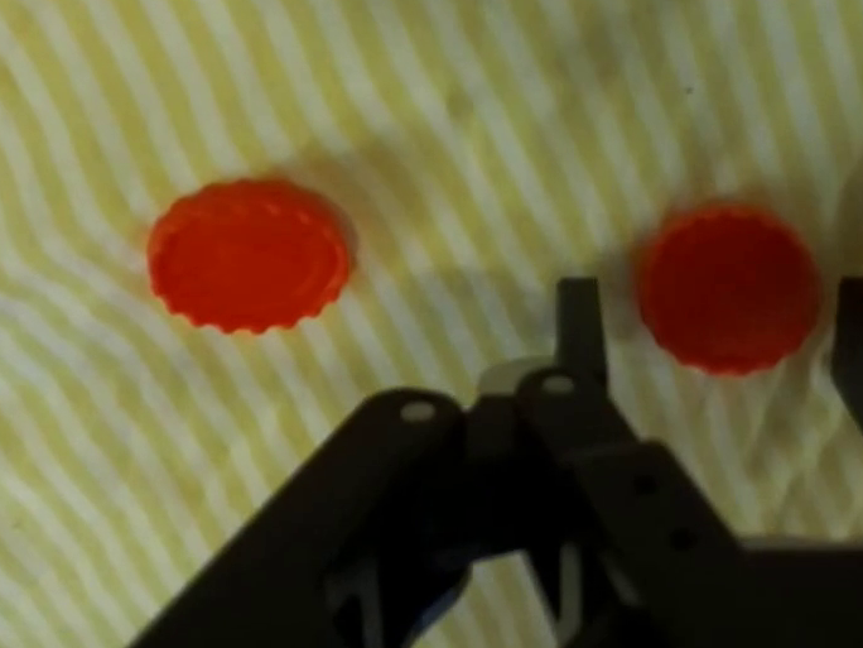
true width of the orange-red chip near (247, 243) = 3.2 cm
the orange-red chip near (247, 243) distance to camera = 14.7 cm
